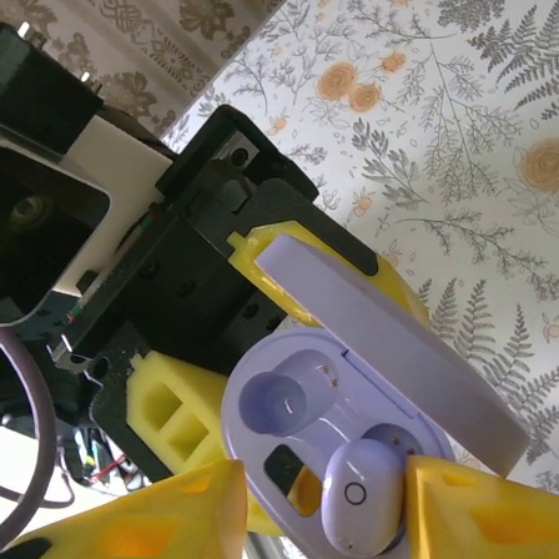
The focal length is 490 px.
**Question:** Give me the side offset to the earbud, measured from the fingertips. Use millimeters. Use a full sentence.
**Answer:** With respect to the gripper tips, the lateral displacement of the earbud is 7 mm to the right.

